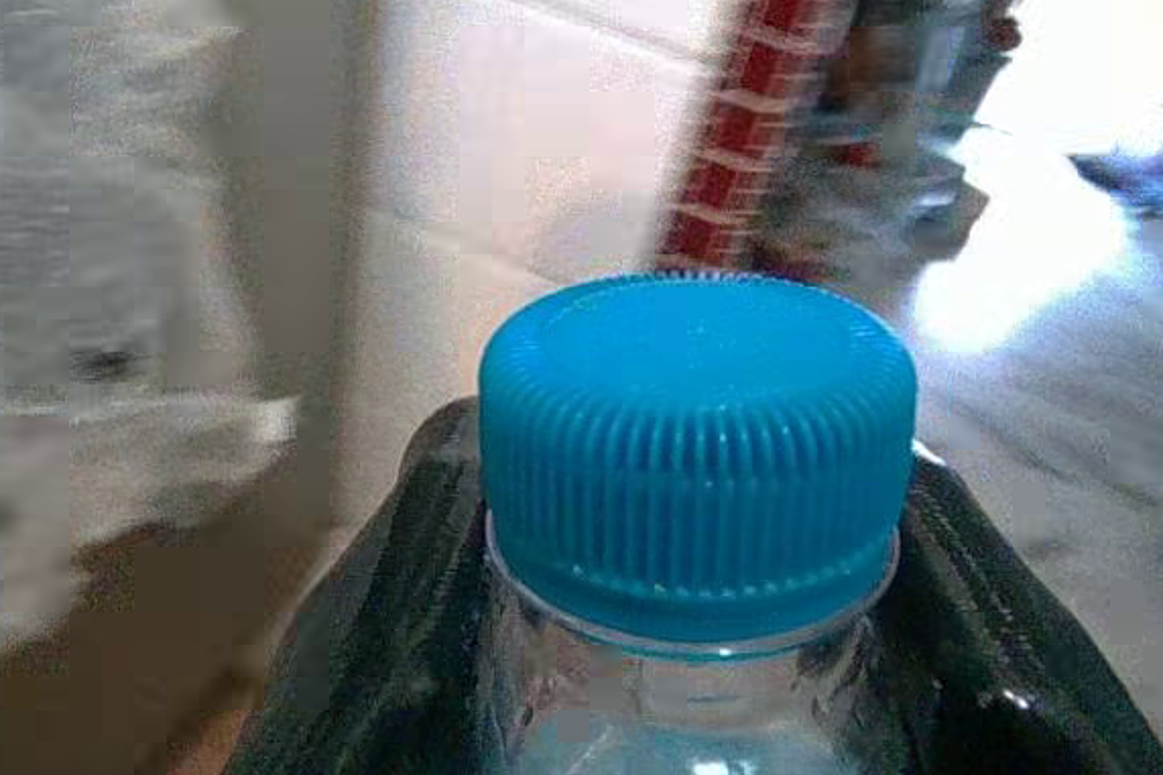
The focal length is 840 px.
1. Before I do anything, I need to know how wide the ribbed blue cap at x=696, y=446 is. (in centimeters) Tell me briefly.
The estimated width of the ribbed blue cap at x=696, y=446 is 3.3 cm.
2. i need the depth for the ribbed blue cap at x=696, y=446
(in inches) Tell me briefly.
The range from the camera to the ribbed blue cap at x=696, y=446 is 2.2 in.
